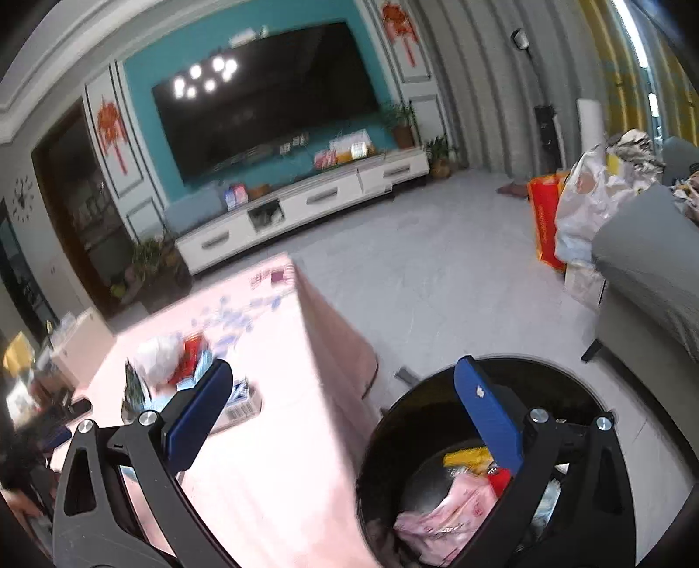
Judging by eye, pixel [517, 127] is 1.5 m from the camera.
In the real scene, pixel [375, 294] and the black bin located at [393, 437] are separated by 0.9 m, point to point.
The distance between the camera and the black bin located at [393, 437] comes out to 0.2 m.
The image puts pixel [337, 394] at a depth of 0.3 m.
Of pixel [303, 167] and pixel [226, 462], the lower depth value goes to pixel [226, 462].
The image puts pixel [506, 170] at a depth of 1.8 m.
